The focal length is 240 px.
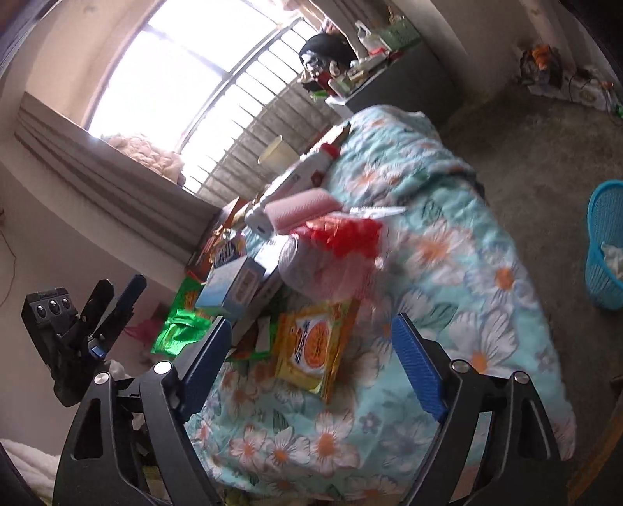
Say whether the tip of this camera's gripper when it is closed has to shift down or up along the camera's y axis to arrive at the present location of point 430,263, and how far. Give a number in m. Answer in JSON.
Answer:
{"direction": "up", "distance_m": 0.031}

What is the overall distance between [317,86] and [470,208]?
1.690 meters

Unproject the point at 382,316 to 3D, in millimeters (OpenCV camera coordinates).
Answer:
(62, 51, 193)

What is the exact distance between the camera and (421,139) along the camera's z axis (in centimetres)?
27.0

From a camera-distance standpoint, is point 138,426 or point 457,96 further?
point 457,96

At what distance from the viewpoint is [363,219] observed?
0.215 meters

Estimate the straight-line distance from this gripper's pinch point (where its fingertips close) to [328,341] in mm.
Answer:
80

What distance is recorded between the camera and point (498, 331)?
11.4 cm

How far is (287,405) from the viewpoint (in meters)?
0.217

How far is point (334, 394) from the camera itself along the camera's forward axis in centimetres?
18.5

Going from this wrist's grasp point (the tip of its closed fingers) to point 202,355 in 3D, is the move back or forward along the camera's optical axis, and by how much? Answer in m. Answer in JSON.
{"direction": "back", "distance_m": 0.048}

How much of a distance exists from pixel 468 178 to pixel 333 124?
2198 millimetres

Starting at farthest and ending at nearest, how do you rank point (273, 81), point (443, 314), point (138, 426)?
1. point (273, 81)
2. point (138, 426)
3. point (443, 314)

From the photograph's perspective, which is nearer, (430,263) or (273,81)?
(430,263)

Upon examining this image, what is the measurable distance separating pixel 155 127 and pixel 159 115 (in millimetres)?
133

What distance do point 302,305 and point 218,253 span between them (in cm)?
29.2

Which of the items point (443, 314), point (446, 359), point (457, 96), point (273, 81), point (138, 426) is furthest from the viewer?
point (273, 81)

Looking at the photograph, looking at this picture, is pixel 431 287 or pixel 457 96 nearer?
pixel 431 287

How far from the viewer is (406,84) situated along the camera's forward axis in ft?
2.664

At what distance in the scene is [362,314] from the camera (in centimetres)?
21.1

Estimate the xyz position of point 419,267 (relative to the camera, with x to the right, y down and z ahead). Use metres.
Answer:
(0.093, 0.008, 0.187)

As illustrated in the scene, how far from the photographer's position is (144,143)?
165.3 centimetres

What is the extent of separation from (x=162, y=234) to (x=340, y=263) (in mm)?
1577

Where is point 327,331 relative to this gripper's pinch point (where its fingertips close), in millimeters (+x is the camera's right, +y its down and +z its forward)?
(15, 29, 77)

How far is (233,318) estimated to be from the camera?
0.263 meters

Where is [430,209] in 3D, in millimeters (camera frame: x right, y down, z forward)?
(116, -45, 206)

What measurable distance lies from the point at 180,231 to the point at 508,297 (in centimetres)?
168.6
